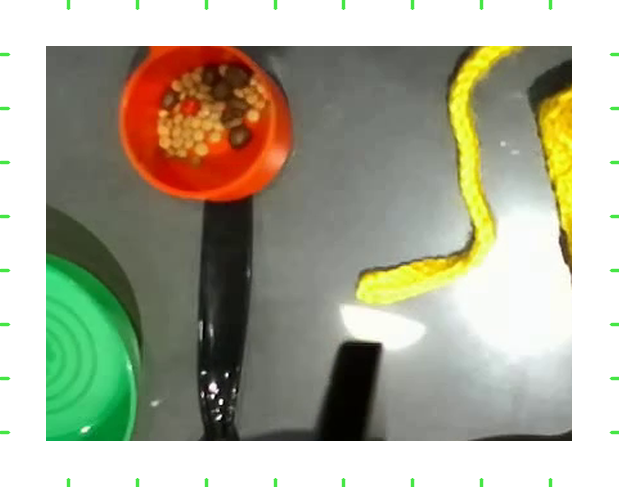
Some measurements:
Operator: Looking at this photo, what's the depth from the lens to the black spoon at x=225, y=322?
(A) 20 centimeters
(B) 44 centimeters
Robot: (B) 44 centimeters
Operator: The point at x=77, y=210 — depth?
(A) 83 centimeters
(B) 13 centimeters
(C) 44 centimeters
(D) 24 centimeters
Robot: (C) 44 centimeters
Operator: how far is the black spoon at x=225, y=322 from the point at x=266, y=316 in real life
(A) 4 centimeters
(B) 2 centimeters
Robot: (B) 2 centimeters
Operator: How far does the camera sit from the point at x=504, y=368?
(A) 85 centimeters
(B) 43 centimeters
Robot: (B) 43 centimeters
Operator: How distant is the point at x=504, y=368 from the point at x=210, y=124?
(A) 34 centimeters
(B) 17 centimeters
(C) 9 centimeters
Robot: (B) 17 centimeters
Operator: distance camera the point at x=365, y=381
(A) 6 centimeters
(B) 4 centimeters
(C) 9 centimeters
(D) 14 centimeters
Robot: (D) 14 centimeters
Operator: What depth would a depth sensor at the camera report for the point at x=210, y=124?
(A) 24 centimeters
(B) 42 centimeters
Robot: (B) 42 centimeters
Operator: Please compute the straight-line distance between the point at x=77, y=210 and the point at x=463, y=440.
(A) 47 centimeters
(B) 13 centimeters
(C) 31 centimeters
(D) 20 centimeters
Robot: (D) 20 centimeters
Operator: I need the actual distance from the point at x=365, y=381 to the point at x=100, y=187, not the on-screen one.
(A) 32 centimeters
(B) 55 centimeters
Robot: (A) 32 centimeters
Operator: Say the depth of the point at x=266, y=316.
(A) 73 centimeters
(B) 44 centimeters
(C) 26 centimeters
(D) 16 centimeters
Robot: (B) 44 centimeters
